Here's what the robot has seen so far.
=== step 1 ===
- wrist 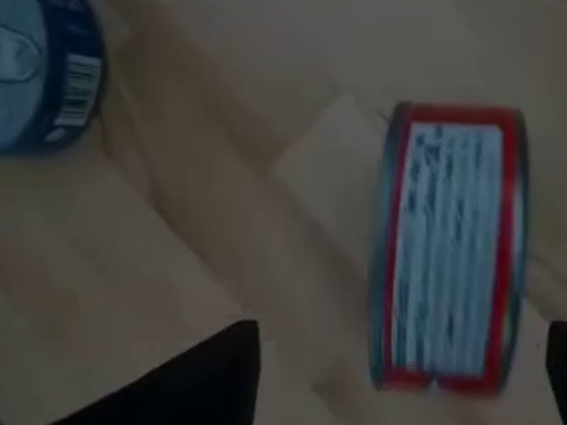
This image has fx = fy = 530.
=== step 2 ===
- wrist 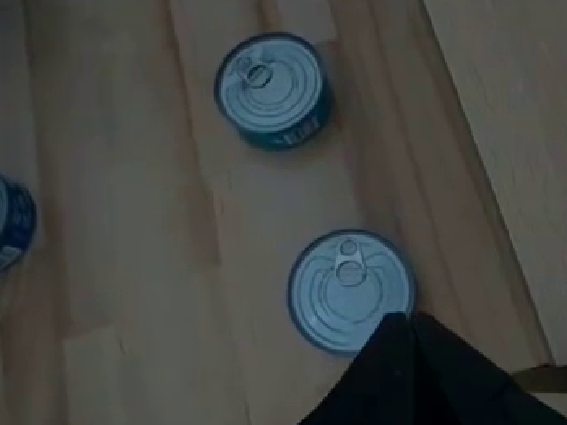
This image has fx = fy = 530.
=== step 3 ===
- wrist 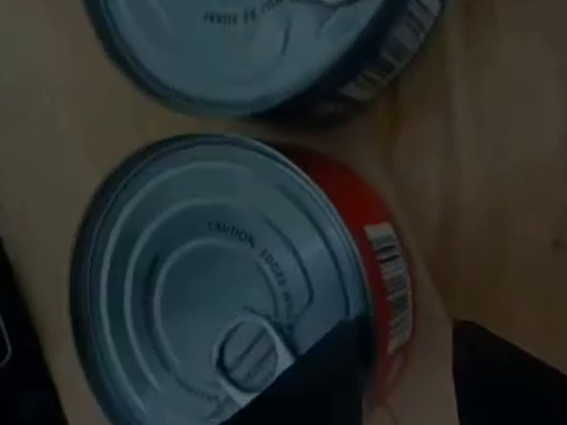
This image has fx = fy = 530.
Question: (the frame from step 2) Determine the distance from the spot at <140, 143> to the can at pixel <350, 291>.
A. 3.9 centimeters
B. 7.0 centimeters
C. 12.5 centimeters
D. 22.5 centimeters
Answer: D.

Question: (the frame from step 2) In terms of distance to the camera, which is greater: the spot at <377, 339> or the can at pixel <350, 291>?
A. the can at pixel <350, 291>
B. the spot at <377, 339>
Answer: A.

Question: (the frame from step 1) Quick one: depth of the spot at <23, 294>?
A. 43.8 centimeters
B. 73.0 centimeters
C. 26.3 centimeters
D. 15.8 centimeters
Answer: C.

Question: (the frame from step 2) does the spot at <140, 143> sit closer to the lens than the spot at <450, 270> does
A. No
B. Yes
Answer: A.

